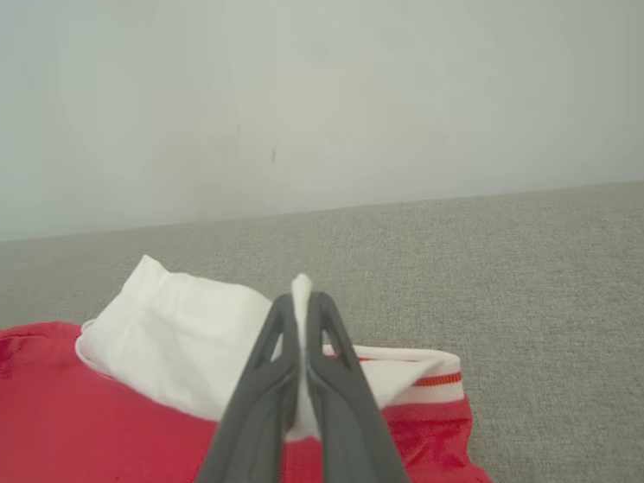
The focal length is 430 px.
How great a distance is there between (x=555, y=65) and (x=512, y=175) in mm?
109

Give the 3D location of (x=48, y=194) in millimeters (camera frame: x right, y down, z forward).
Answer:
(-380, -65, 588)

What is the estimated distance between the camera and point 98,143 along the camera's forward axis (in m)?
0.534

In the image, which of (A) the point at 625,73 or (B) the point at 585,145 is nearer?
(A) the point at 625,73

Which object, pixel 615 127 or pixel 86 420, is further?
pixel 615 127

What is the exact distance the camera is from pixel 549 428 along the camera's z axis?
0.154 m

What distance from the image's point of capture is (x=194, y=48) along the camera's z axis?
0.459 meters

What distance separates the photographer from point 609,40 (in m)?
0.390

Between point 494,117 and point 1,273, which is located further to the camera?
point 494,117

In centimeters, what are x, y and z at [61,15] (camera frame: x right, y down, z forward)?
(-27.6, -24.0, 46.5)

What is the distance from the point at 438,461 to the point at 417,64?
0.384 metres

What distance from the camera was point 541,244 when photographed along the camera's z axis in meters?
0.262

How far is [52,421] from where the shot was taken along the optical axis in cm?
19.8

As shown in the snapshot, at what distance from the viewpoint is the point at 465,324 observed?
210 millimetres

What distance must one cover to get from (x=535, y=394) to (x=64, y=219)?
0.641 metres

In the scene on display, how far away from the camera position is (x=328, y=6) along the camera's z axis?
1.377 ft

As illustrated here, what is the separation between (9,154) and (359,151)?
1.527ft

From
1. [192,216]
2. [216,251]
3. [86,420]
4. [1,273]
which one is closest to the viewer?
[86,420]

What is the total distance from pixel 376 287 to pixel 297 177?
11.25 inches

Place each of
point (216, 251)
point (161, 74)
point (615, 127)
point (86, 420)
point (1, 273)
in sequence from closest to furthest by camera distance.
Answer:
point (86, 420) < point (216, 251) < point (1, 273) < point (615, 127) < point (161, 74)

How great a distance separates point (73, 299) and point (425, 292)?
9.88 inches

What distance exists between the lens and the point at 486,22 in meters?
0.403

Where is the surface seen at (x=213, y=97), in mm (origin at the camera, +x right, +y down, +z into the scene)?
(-119, -157, 481)
